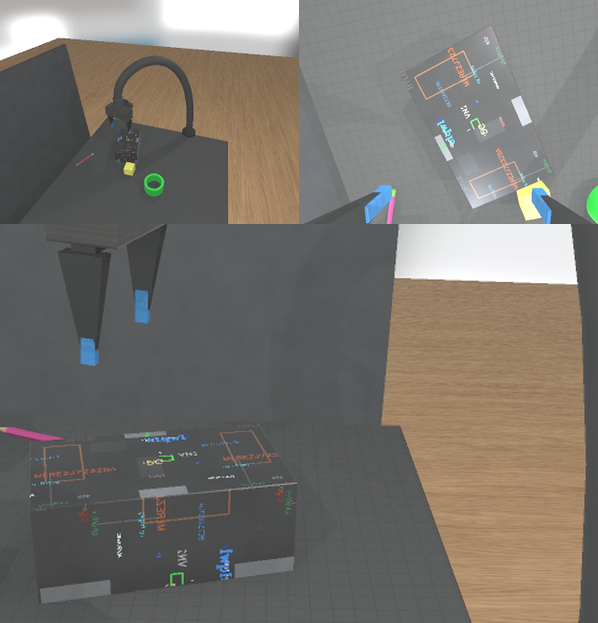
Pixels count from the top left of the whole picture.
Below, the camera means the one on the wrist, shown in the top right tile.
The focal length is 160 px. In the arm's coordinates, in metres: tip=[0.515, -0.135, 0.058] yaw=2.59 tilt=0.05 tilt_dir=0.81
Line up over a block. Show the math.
Block: at (527, 201)
Where the gripper would land: (468, 154)
Offset right in the picture: about 0.096 m
Offset up in the picture: about -0.093 m
Picture right, in the arm's axes = (cos(yaw), sin(yaw)) = (cos(2.59), sin(2.59)) = (-0.852, 0.524)
Picture up, in the arm's axes = (-sin(yaw), cos(yaw)) = (-0.524, -0.852)
Move = offset right * picture right + offset up * picture up = 0.096 * (-0.852, 0.524) + (-0.093) * (-0.524, -0.852) = (-0.033, 0.130) m
Target = tip + move = (0.515, -0.135) + (-0.033, 0.130) = (0.482, -0.005) m
Length of the move = sqrt((-0.033)^2 + 0.130^2) = 0.134 m
Already lined up (within 0.02 m)? 0.134 >= 0.02, so no
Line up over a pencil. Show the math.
Pencil: at (390, 214)
Where the gripper would land: (468, 154)
Offset right in the picture: about -0.161 m
Offset up in the picture: about -0.155 m
Picture right, in the arm's axes = (cos(yaw), sin(yaw)) = (cos(2.59), sin(2.59)) = (-0.852, 0.524)
Picture up, in the arm's axes = (-sin(yaw), cos(yaw)) = (-0.524, -0.852)
Move = offset right * picture right + offset up * picture up = -0.161 * (-0.852, 0.524) + (-0.155) * (-0.524, -0.852) = (0.218, 0.048) m
Target = tip + move = (0.515, -0.135) + (0.218, 0.048) = (0.733, -0.087) m
Length of the move = sqrt(0.218^2 + 0.048^2) = 0.223 m
Already lined up (within 0.02 m)? 0.223 >= 0.02, so no
